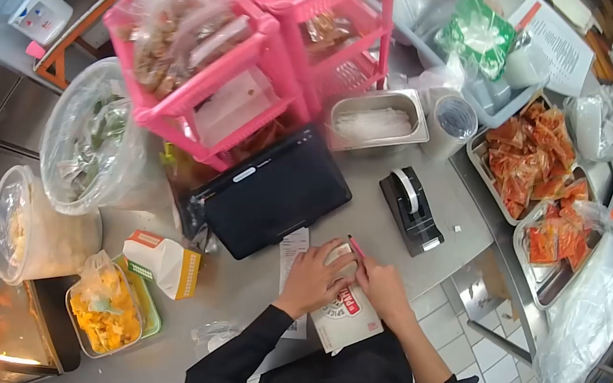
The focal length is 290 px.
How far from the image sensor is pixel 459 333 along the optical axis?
1.15 meters

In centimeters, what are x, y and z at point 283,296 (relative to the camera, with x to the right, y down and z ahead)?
(-3.5, 17.2, 46.0)

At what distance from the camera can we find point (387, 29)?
41.0cm

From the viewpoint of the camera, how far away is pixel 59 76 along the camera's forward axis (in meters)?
1.04

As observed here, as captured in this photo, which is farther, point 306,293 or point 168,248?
point 168,248

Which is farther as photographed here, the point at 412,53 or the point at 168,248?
the point at 412,53

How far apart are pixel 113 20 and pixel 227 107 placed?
257 mm

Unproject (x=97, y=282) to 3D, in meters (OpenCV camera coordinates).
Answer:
(-0.462, 0.206, 0.510)

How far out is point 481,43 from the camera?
46.8 centimetres

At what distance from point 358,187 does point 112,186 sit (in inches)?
17.87

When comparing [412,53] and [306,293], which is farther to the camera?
[412,53]

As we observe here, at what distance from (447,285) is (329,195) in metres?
0.98

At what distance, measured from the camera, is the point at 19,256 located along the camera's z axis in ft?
1.39

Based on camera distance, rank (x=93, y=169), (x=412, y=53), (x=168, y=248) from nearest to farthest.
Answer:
(x=93, y=169), (x=168, y=248), (x=412, y=53)

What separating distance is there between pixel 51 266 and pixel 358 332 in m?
0.69

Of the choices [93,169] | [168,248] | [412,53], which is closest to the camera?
[93,169]

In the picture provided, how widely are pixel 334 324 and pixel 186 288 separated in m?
0.29

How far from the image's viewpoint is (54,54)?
94.5 cm

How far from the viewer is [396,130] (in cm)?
50.9

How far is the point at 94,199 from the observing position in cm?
38.0

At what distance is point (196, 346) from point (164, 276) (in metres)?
0.17

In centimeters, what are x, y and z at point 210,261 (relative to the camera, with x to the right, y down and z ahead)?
(-20.7, 15.2, 60.0)

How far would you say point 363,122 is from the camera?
0.52 meters
